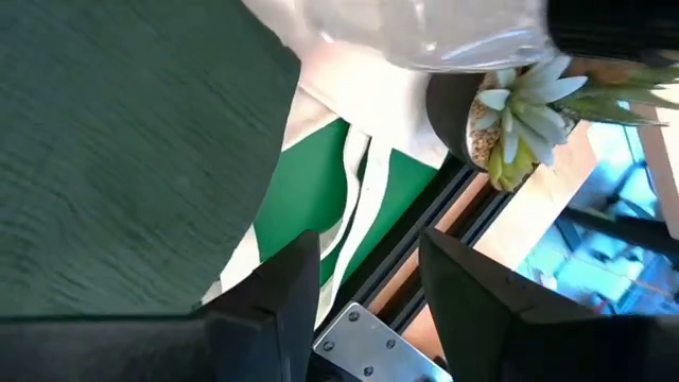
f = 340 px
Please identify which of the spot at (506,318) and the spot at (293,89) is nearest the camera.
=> the spot at (506,318)
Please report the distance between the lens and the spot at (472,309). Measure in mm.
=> around 76 mm
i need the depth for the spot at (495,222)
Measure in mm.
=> around 342 mm
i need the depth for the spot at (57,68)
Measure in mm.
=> around 172 mm
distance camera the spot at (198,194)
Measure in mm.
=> around 215 mm
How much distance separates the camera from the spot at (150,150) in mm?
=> around 197 mm
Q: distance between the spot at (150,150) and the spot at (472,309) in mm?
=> around 191 mm
